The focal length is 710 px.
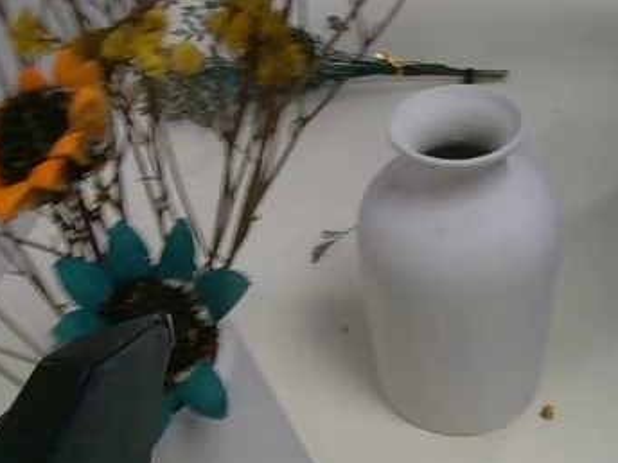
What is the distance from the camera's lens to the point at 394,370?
11.39 inches

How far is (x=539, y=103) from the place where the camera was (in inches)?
18.75

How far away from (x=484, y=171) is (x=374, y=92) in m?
0.29

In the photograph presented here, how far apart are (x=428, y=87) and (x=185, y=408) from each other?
389 millimetres

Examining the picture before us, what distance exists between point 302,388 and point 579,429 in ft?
0.41

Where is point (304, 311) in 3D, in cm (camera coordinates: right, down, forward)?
(-0.2, 4.3, 36.9)

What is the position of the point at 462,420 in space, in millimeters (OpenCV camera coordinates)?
(65, 81, 292)

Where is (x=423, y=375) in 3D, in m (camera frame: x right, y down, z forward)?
(0.046, 0.058, 0.278)

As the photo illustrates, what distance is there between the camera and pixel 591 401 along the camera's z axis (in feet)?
0.99

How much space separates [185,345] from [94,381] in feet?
0.27

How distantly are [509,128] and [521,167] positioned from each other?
0.01 metres

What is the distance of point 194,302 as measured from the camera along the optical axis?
0.520ft

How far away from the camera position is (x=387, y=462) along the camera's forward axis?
0.977 ft

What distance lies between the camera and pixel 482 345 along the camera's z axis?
26.0 cm

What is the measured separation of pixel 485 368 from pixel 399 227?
0.07 meters

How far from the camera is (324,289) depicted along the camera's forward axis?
378 millimetres

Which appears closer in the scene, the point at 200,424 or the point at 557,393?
the point at 200,424

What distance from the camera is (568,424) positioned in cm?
29.7

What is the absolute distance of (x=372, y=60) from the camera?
51.5 cm
